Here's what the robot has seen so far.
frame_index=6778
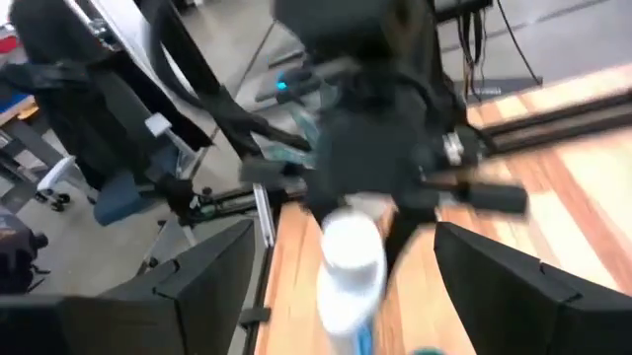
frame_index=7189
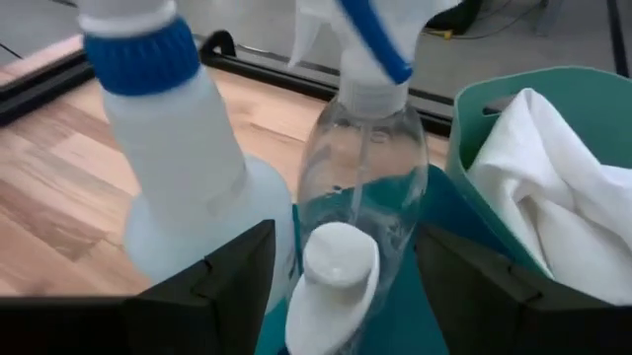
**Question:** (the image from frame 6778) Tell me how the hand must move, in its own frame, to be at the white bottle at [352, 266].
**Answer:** 5 millimetres to the right, 33 millimetres down, 27 millimetres forward

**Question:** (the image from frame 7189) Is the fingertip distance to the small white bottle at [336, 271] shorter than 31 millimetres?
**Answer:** yep

